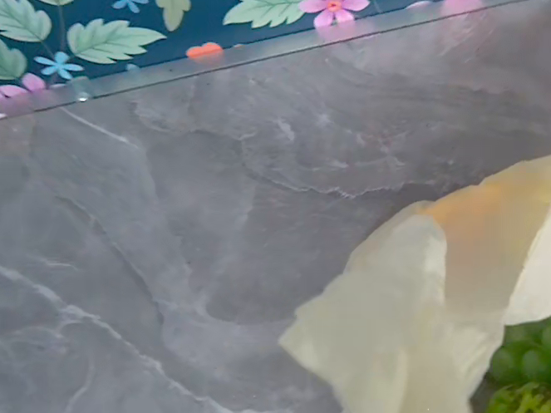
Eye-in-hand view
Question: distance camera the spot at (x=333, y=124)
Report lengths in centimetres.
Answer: 47.0

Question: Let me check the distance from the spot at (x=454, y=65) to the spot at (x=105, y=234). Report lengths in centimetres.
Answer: 30.5

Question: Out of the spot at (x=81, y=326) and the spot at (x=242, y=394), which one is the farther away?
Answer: spot at (x=81, y=326)

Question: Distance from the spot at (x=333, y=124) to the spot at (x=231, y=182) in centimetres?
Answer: 9.1

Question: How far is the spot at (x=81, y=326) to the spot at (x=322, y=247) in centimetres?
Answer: 17.5

